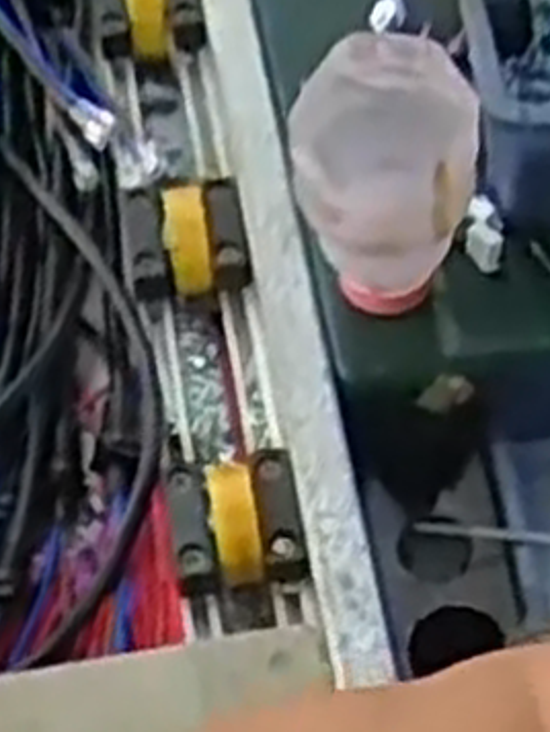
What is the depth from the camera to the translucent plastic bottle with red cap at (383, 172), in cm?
61.2
